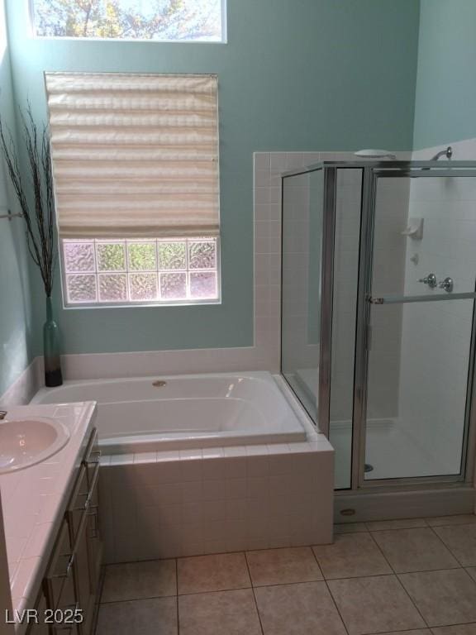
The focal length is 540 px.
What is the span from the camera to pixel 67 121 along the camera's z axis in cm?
310

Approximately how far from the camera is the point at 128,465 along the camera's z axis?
7.91 feet

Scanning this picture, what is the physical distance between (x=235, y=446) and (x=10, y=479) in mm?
1176

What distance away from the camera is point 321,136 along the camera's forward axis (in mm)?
3309

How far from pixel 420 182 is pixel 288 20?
1304 millimetres

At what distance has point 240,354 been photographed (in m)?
3.53

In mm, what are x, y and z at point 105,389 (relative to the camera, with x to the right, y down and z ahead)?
(-813, 438, 3289)

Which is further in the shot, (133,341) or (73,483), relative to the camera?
(133,341)

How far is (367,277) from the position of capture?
2.66m

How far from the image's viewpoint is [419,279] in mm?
2854

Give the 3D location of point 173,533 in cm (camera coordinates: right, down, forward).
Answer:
(-30, 101, 250)

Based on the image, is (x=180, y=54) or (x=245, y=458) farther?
(x=180, y=54)

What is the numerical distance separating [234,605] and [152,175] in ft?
7.63

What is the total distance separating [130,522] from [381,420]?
1.45 metres

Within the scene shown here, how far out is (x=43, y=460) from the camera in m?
1.70

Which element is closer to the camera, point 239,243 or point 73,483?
point 73,483

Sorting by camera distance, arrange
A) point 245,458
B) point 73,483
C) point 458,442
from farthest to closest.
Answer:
point 458,442, point 245,458, point 73,483

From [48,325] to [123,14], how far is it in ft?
6.08

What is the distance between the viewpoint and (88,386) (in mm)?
3256

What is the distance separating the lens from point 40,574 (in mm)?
1239

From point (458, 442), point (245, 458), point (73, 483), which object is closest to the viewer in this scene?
point (73, 483)

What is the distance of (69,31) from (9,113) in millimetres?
611

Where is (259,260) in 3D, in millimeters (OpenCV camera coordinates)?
(134, -366, 3420)
